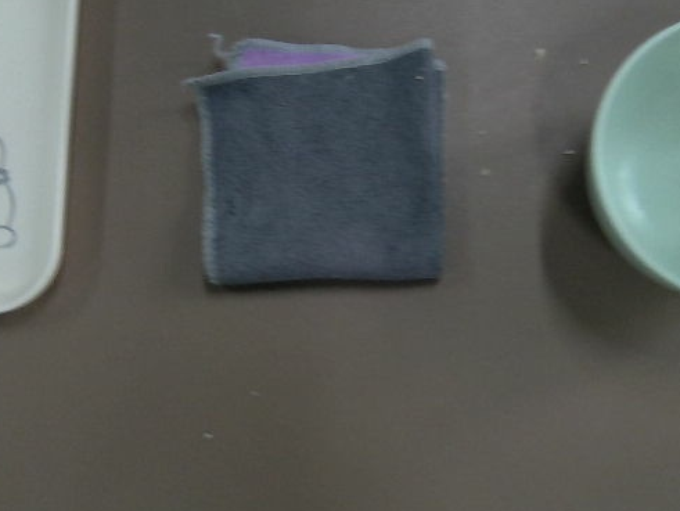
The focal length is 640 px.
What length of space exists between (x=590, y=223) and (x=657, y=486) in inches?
5.39

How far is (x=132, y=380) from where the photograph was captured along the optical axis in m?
0.334

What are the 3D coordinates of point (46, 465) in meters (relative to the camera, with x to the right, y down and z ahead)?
(-0.150, 0.108, 0.330)

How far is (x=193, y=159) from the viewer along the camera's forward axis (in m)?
0.348

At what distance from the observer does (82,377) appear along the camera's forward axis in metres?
0.335

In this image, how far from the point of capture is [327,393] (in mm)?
328

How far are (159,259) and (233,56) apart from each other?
0.114 meters

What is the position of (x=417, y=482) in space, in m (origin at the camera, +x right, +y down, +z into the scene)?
(0.039, 0.115, 0.319)

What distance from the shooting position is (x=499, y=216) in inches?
13.24

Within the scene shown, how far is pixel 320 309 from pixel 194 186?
9.5cm

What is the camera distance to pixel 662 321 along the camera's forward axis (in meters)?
0.325

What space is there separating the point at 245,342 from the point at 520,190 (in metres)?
0.165

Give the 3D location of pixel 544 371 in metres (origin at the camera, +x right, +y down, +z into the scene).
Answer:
(0.105, 0.060, 0.324)

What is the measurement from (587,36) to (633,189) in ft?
0.295

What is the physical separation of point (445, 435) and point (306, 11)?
240 millimetres

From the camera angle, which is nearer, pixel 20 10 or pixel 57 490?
pixel 57 490

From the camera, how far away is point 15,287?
13.44 inches

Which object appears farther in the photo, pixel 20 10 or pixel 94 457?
pixel 20 10

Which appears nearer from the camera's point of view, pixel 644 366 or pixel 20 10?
pixel 644 366

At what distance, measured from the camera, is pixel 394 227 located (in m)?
0.326

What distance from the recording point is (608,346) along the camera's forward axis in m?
0.324
